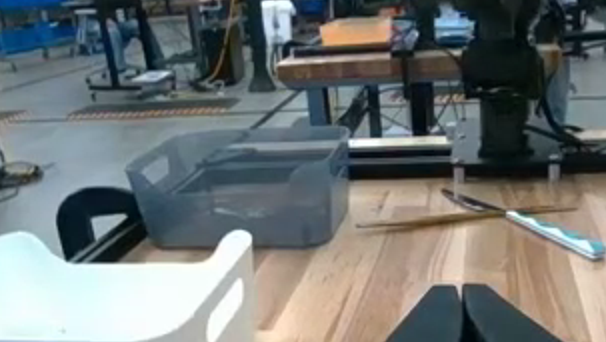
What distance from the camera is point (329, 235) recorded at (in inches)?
23.37

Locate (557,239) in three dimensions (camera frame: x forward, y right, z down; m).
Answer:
(0.527, 0.217, 0.058)

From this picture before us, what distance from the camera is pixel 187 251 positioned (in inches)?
24.57

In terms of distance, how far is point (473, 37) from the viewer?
65.5 centimetres

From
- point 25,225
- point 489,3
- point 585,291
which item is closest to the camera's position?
point 585,291

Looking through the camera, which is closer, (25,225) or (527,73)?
(527,73)

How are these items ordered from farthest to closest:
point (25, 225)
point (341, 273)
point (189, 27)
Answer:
point (189, 27), point (25, 225), point (341, 273)

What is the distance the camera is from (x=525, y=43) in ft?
2.089

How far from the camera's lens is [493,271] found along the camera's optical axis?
0.494 metres

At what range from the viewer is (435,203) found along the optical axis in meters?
0.655

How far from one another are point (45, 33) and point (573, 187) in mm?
5300

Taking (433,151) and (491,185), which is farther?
(433,151)

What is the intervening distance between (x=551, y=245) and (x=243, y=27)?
444.8 centimetres

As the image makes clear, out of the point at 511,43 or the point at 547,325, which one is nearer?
the point at 547,325

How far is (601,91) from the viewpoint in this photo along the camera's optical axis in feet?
9.933

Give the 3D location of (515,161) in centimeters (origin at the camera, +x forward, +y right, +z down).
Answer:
(68.8, 23.3, -1.2)

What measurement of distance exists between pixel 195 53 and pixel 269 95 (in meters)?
0.653

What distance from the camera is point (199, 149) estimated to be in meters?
0.705

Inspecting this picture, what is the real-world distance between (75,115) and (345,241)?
490.7 centimetres

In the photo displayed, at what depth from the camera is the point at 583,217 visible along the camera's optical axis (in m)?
0.570

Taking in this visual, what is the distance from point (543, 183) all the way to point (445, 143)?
0.143 m

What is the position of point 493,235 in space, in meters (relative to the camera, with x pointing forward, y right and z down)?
(0.561, 0.170, 0.057)

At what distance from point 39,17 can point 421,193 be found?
5.218 metres
